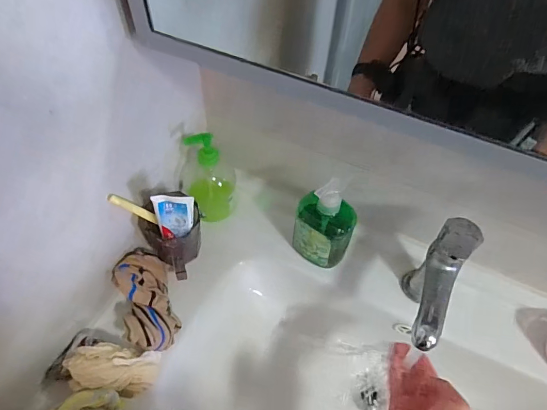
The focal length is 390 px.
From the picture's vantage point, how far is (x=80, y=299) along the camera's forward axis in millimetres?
493

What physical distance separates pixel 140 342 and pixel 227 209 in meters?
0.24

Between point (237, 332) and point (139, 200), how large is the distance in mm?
263

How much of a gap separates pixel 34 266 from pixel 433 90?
2.052 ft

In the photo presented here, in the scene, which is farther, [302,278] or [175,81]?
[302,278]

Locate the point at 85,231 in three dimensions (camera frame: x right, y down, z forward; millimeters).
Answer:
(-221, 31, 454)

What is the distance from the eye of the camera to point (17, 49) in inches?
12.10

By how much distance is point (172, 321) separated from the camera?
531mm

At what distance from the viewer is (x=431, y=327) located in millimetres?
442

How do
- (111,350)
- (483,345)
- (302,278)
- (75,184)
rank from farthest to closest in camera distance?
(302,278) > (483,345) > (111,350) > (75,184)

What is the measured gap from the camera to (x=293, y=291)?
26.09 inches

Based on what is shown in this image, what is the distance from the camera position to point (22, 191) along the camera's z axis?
0.36m

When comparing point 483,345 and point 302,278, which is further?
point 302,278

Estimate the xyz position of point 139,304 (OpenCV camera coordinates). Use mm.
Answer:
(-181, 134, 520)

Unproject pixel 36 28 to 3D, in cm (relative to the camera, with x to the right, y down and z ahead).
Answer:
(-19.1, -14.1, 31.5)

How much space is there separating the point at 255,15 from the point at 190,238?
38.6 cm

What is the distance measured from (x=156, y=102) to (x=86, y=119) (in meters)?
0.12

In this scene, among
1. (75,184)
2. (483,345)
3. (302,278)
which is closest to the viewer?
(75,184)

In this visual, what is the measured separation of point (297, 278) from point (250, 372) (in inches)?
6.67

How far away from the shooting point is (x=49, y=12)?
1.048 feet

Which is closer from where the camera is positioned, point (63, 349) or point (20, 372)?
point (20, 372)

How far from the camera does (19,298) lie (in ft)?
1.31

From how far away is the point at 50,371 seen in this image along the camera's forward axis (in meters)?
0.49
